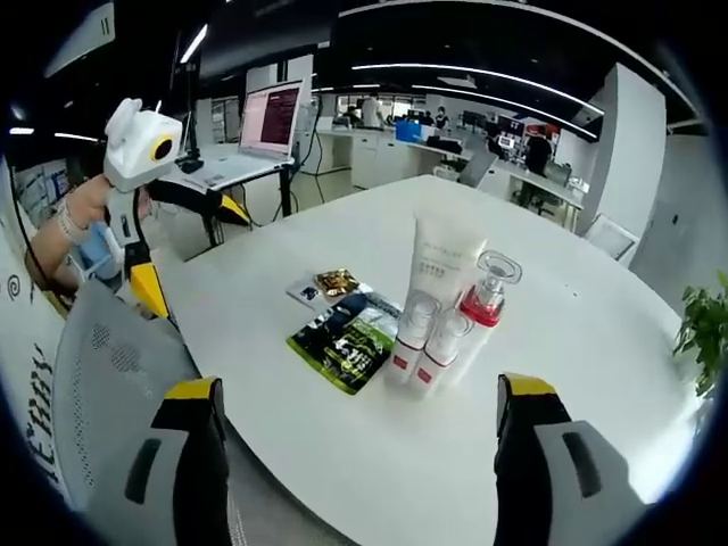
> Does the pump bottle located at (487, 298) lie beyond 7 centimetres of the camera?
Yes.
> Does point (511, 133) lie beyond 200 centimetres of the camera?
Yes.
> Does the tube located at (441, 264) lie beyond 12 centimetres of the camera?
Yes.
> Does point (414, 323) lie beyond 40 centimetres of the camera?
No.
